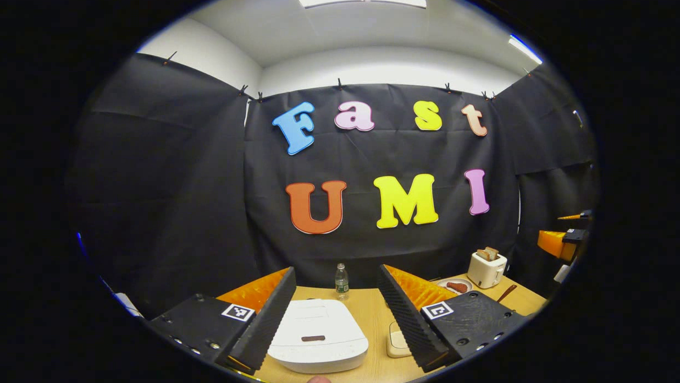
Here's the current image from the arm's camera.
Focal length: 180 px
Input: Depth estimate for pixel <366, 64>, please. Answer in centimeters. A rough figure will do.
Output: 100 cm.
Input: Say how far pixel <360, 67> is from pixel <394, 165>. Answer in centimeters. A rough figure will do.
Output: 95 cm.
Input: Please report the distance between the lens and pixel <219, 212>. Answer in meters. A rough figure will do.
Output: 0.68 m.
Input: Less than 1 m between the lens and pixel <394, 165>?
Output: Yes.
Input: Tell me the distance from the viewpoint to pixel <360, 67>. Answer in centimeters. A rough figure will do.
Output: 101 cm.
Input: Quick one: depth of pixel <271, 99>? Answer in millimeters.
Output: 926 mm.
